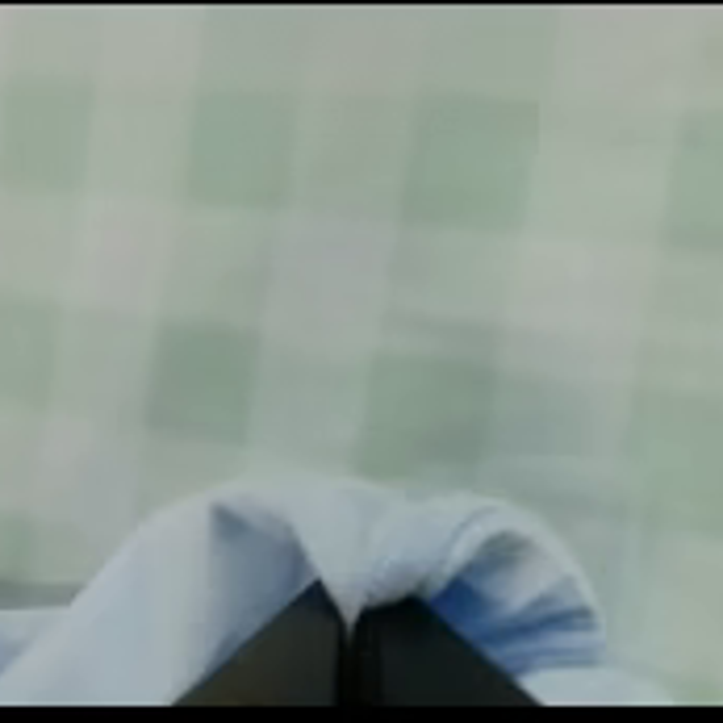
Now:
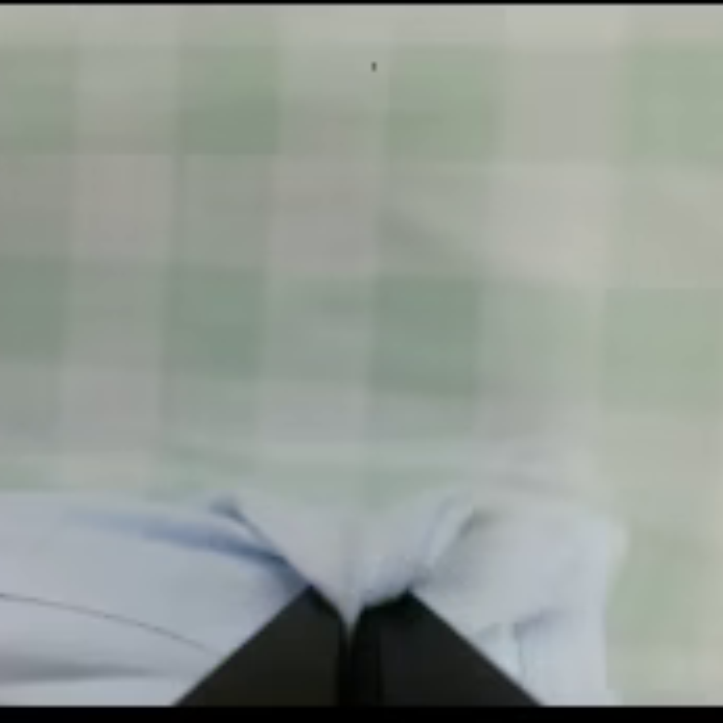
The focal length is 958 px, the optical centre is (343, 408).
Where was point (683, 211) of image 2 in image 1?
out of view
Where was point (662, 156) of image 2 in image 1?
out of view
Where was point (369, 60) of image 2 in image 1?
out of view
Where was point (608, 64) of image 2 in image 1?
out of view
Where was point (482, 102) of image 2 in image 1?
out of view
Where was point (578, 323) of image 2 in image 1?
out of view
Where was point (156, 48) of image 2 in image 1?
out of view
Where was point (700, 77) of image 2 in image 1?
out of view
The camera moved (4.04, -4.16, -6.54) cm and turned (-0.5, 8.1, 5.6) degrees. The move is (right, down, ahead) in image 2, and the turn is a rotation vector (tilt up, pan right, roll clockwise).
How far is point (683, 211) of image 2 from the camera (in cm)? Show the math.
In image 1: out of view, so can't triangulate
Estimated depth ≈ 32.2 cm
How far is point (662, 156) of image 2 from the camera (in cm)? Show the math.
In image 1: out of view, so can't triangulate
Estimated depth ≈ 32.4 cm
